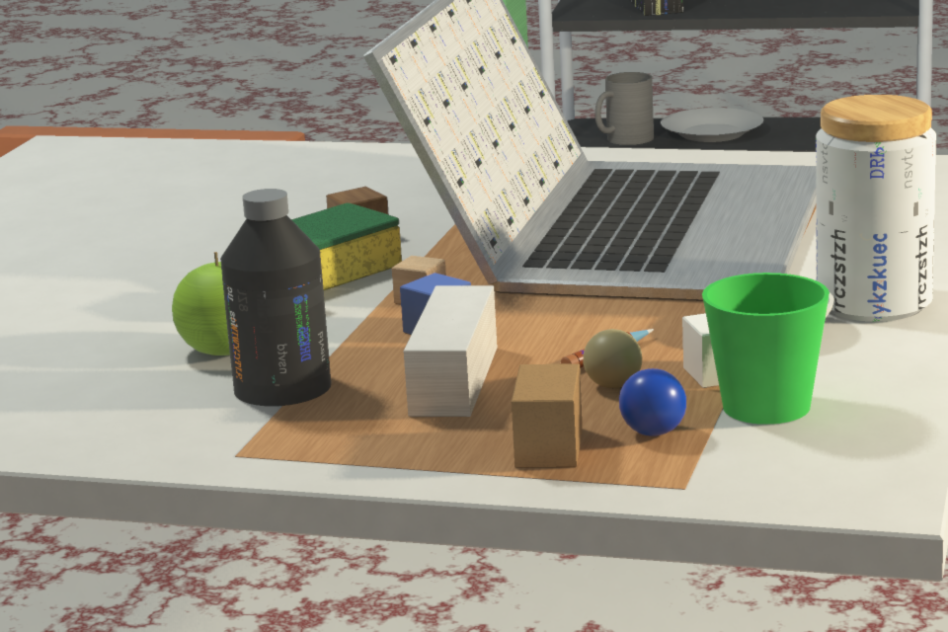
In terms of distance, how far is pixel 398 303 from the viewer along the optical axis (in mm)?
1619

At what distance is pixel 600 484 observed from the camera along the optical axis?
1.30 meters

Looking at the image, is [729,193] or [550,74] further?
[550,74]

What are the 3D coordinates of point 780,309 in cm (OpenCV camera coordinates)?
(20.1, -0.4, 140.4)

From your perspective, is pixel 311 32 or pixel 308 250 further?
pixel 311 32

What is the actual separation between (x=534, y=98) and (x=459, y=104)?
17.1cm

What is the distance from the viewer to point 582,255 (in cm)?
166.4

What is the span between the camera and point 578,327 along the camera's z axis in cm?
155.3

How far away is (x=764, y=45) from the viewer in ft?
16.75

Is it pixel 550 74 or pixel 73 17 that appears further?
pixel 73 17

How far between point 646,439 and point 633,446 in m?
0.01

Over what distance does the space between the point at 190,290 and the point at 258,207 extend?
0.410 ft

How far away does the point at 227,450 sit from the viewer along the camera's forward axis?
4.523ft

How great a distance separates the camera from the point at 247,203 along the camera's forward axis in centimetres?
141.8

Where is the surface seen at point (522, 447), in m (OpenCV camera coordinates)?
(0.030, 0.081, 1.321)

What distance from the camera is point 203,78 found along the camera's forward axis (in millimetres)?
5111

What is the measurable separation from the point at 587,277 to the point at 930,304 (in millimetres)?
255

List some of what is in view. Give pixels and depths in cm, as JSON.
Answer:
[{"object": "bottle", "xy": [275, 306], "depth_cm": 141.9}, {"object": "block", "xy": [450, 352], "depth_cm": 139.2}]
